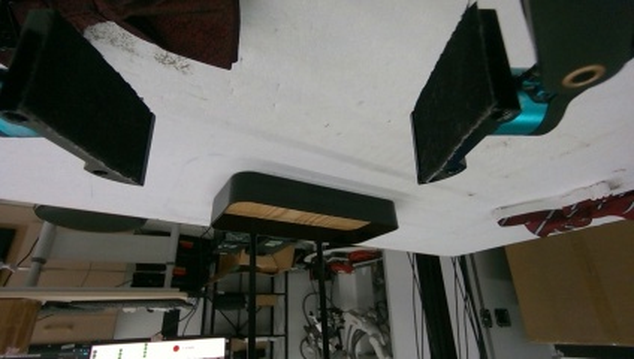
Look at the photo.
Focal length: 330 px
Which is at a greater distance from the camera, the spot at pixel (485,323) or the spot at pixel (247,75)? Between the spot at pixel (485,323) and the spot at pixel (247,75), the greater distance from the camera belongs to the spot at pixel (485,323).
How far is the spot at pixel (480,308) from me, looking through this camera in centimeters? Measured from the camera, the spot at pixel (480,308) is 196 cm away.
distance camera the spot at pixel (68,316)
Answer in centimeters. The spot at pixel (68,316) lies at roughly 196 cm from the camera.
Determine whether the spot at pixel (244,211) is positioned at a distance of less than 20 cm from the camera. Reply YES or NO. NO
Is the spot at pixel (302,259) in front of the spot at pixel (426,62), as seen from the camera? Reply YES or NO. NO
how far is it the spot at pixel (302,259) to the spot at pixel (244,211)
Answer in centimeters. The estimated distance from the spot at pixel (244,211) to the spot at pixel (302,259) is 284 cm.
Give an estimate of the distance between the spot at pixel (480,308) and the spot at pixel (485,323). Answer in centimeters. The straight-line distance between the spot at pixel (480,308) and the spot at pixel (485,323) is 8 cm.
